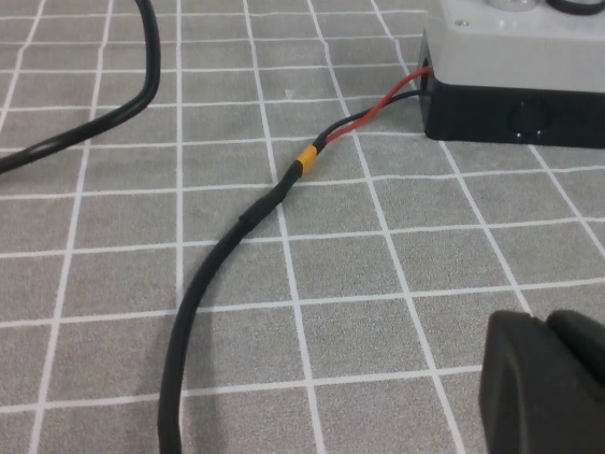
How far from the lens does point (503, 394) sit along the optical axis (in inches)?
4.13

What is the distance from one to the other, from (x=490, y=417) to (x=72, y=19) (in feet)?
1.426

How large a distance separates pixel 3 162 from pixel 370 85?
0.216 meters

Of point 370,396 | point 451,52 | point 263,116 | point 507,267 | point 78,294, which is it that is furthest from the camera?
point 263,116

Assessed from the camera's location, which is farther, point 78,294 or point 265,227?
point 265,227

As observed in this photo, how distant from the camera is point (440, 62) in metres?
0.341

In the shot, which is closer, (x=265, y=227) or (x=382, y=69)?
(x=265, y=227)

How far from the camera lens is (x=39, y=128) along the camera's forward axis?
36.2 centimetres

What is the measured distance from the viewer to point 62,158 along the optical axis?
1.124 ft

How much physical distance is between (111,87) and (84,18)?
0.322ft

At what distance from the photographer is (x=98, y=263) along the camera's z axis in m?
0.289

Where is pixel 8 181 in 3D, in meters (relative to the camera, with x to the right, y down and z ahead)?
(-0.148, -0.023, 0.327)

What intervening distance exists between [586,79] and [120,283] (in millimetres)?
251

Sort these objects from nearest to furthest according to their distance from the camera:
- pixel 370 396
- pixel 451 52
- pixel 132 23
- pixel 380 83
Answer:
1. pixel 370 396
2. pixel 451 52
3. pixel 380 83
4. pixel 132 23

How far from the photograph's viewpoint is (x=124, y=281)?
0.282 metres

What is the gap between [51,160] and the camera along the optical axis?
0.341 m

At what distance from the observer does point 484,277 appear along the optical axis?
11.51 inches

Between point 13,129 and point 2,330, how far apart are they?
14.4 cm

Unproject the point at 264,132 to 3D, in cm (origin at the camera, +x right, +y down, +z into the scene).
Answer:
(-2.1, -5.3, 36.6)

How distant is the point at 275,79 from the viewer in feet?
1.340

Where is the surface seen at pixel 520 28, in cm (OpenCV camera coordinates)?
(10.8, -9.8, 32.7)

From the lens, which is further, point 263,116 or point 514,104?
point 263,116

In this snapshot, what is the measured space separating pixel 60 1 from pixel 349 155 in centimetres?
27.0
